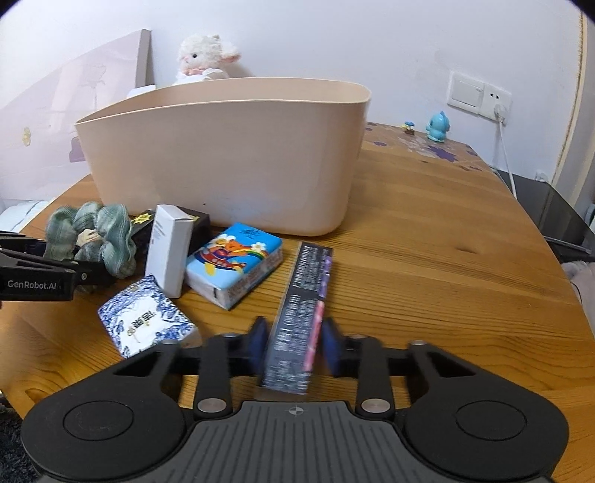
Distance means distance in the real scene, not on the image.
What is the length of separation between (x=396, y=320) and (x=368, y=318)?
2.0 cm

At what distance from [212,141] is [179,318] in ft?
0.403

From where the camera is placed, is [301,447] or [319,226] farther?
[319,226]

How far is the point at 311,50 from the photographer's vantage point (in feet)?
1.671

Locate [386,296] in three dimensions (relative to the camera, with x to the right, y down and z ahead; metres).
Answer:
(0.067, 0.025, 0.196)

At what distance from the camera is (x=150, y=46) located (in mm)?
534

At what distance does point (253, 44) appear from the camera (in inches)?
20.43

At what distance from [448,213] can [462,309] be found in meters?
0.150

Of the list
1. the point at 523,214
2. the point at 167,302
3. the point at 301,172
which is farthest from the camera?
the point at 523,214

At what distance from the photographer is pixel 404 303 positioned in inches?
7.55

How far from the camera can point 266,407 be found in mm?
58

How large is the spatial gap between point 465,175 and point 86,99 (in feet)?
3.430

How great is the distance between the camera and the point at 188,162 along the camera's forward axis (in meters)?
0.199

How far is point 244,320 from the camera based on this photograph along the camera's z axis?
0.180 m

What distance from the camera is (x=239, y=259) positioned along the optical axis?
0.189 metres

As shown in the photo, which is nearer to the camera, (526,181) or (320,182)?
(320,182)

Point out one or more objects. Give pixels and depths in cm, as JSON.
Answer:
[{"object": "long dark box", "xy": [301, 311], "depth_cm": 15.7}, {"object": "white box", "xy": [169, 245], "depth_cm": 16.8}, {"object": "blue tissue pack", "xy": [234, 264], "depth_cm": 18.5}, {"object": "patterned pack", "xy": [147, 321], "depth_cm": 14.6}]

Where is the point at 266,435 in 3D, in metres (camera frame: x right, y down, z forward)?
(-0.006, 0.035, 0.049)
